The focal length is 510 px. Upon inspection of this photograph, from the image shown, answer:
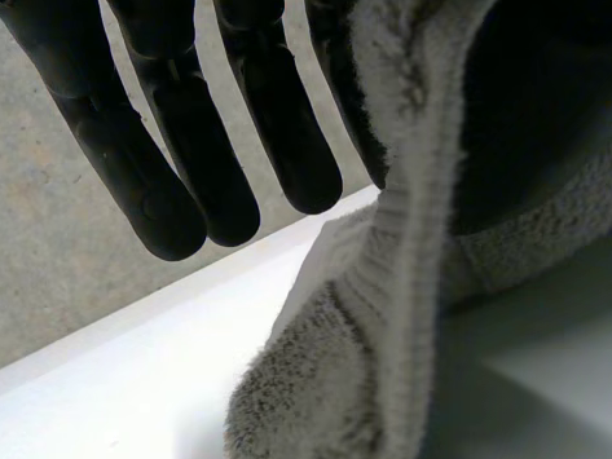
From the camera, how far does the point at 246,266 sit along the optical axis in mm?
504

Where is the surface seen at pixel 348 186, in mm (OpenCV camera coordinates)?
(54, -54, 647)

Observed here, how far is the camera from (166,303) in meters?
0.503

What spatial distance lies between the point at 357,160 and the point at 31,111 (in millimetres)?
374

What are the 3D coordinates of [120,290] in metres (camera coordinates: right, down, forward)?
(-0.212, 0.070, 0.584)

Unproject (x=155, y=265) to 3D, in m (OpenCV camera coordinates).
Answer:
(-0.174, 0.042, 0.592)

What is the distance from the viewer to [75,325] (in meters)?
0.574

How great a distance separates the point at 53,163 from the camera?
0.558 meters

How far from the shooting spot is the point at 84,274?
1.881 ft

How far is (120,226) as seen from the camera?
580 mm

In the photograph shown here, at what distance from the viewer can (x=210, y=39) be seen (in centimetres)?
59.2

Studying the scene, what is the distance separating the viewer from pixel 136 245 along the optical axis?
0.586 m

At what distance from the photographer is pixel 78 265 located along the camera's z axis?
57.1 cm
